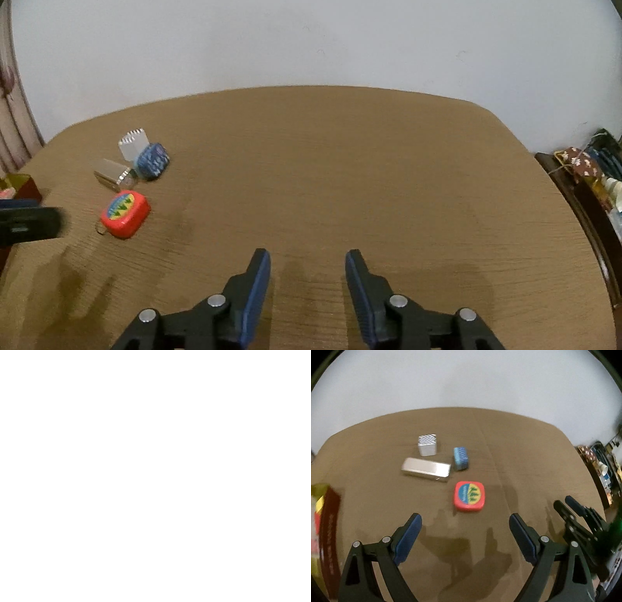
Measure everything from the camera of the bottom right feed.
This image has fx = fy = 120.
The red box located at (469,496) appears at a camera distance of 7.0 inches.
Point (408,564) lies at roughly 5.0 inches from the camera.
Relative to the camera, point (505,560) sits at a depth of 5.7 inches.
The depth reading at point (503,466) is 9.5 inches.
